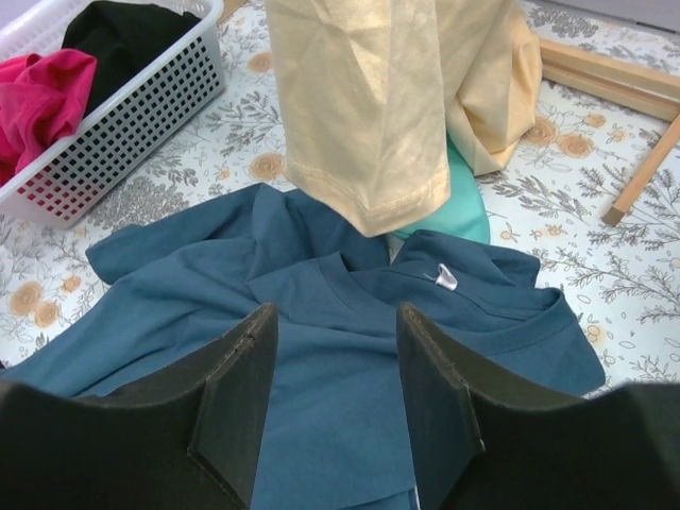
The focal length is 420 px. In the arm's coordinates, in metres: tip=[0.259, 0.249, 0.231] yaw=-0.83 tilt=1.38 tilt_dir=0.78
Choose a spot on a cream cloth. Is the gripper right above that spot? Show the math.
Cream cloth: pixel (378, 74)
Where the gripper would land: (386, 399)
Gap right in the image: about 0.022 m
Gap up in the image: about 0.087 m
Image right, in the arm's axes = (cos(yaw), sin(yaw)) = (cos(-0.83), sin(-0.83)) = (0.675, -0.738)
Image up, in the arm's axes = (-sin(yaw), cos(yaw)) = (0.738, 0.675)
Move = gap right * image right + gap up * image up = 0.022 * (0.675, -0.738) + 0.087 * (0.738, 0.675) = (0.079, 0.042) m
New position = tip + move = (0.259, 0.249) + (0.079, 0.042) = (0.338, 0.291) m
Distance to move = sqrt(0.079^2 + 0.042^2) = 0.089 m
Lined up (within 0.02 m)? 0.089 >= 0.02, so no
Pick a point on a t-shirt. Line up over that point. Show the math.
T-shirt: pixel (189, 273)
Where the gripper would land: (386, 399)
Gap right in the image: about -0.160 m
Gap up in the image: about 0.103 m
Image right, in the arm's axes = (cos(yaw), sin(yaw)) = (cos(-0.83), sin(-0.83)) = (0.675, -0.738)
Image up, in the arm's axes = (-sin(yaw), cos(yaw)) = (0.738, 0.675)
Move = gap right * image right + gap up * image up = -0.160 * (0.675, -0.738) + 0.103 * (0.738, 0.675) = (-0.032, 0.188) m
New position = tip + move = (0.259, 0.249) + (-0.032, 0.188) = (0.227, 0.437) m
Distance to move = sqrt((-0.032)^2 + 0.188^2) = 0.191 m
Lined up before moving (within 0.02 m)? 0.191 >= 0.02, so no
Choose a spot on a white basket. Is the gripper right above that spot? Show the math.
White basket: pixel (55, 190)
Where the gripper would land: (386, 399)
Gap right in the image: about -0.334 m
Gap up in the image: about 0.213 m
Image right, in the arm's axes = (cos(yaw), sin(yaw)) = (cos(-0.83), sin(-0.83)) = (0.675, -0.738)
Image up, in the arm's axes = (-sin(yaw), cos(yaw)) = (0.738, 0.675)
Move = gap right * image right + gap up * image up = -0.334 * (0.675, -0.738) + 0.213 * (0.738, 0.675) = (-0.068, 0.390) m
New position = tip + move = (0.259, 0.249) + (-0.068, 0.390) = (0.191, 0.639) m
Distance to move = sqrt((-0.068)^2 + 0.390^2) = 0.396 m
Lined up (within 0.02 m)? 0.396 >= 0.02, so no
